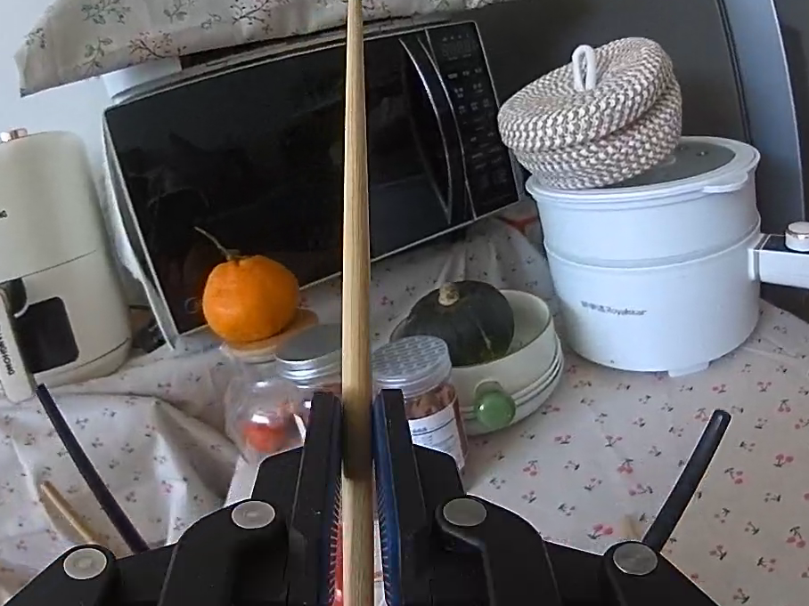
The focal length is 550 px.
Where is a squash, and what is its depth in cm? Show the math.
Pixel: (249, 294)
Edges: (203, 287), (297, 281)
Size in pixels = √((297 − 203)² + (287 − 281)²) = 94 px
Real size ≈ 7.8 cm
Distance from the camera = focal length × real size ÷ size in pixels = 550 × 7.8 ÷ 94 = 45.6 cm
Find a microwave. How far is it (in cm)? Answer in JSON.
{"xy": [224, 149], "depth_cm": 52.2}
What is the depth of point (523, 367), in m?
0.420
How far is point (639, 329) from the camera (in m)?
0.425
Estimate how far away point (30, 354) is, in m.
0.510
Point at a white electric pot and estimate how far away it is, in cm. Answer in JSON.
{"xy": [660, 262], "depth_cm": 39.4}
